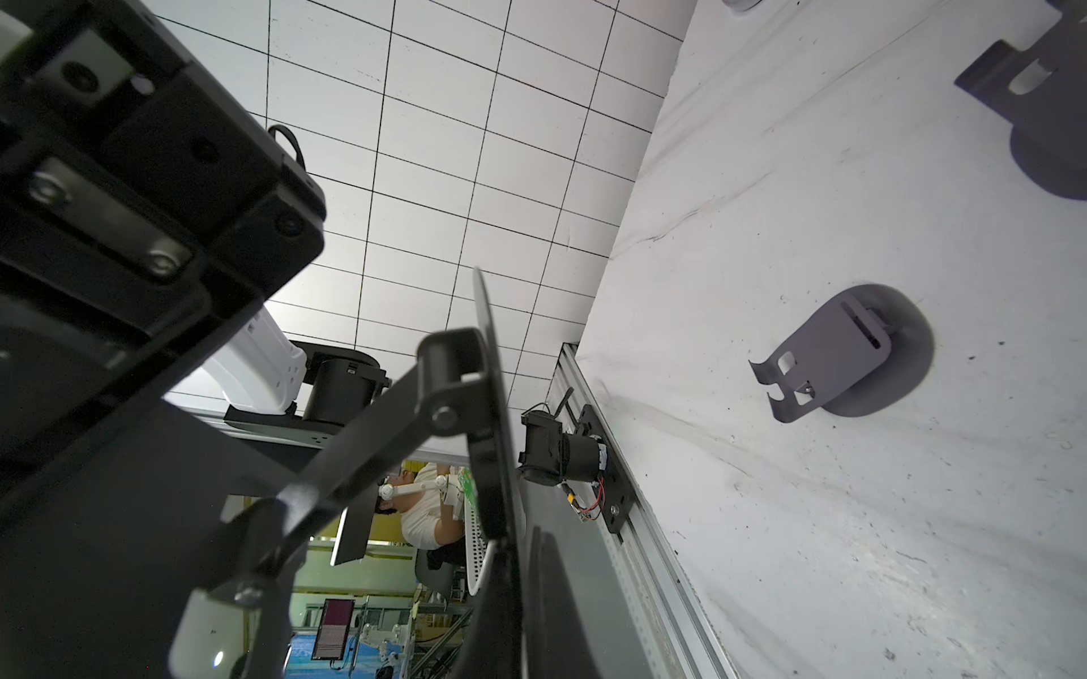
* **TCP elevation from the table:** 249 mm
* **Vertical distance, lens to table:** 282 mm
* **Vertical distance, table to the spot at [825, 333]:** 18 mm
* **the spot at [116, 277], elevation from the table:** 352 mm
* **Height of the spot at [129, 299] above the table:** 349 mm
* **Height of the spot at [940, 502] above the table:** 0 mm
